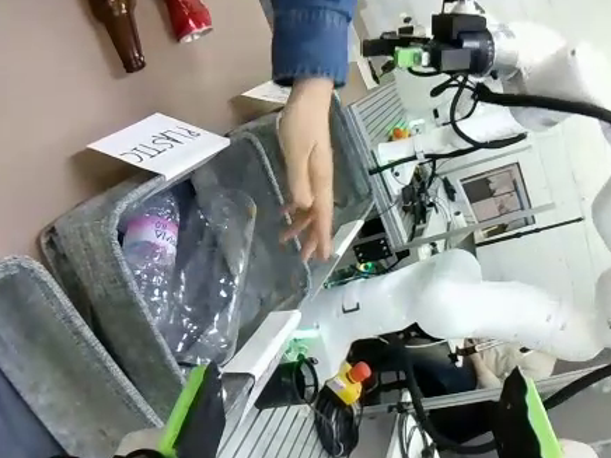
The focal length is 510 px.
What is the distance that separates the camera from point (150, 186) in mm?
396

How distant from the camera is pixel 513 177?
2.254 metres

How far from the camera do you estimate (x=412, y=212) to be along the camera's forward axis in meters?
1.910

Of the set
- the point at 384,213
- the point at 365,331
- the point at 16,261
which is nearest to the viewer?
the point at 16,261

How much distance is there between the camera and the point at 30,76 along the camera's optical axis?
0.442m

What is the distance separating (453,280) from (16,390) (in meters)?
0.653

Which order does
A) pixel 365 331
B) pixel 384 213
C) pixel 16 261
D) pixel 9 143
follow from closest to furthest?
pixel 16 261 → pixel 9 143 → pixel 365 331 → pixel 384 213

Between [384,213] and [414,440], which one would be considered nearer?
[414,440]

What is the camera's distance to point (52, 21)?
19.04 inches

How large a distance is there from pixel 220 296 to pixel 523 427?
1.475 ft

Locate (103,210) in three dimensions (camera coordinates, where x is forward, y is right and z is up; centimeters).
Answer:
(37.6, -15.8, 1.6)

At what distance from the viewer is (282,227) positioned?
23.81 inches

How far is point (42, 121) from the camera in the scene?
447mm

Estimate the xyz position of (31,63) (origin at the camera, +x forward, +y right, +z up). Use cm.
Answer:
(44.7, -27.6, 17.1)

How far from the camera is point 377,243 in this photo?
1.836 m

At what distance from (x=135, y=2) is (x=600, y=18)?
2786 mm

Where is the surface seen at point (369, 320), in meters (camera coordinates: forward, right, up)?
(0.854, 0.109, -0.155)

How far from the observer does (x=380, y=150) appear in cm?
176.0

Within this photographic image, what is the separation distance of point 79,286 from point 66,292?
20 millimetres

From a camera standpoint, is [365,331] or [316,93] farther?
[365,331]

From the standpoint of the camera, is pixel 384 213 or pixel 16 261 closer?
pixel 16 261

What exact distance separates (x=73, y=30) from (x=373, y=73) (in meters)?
1.770

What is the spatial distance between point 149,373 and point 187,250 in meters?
0.162
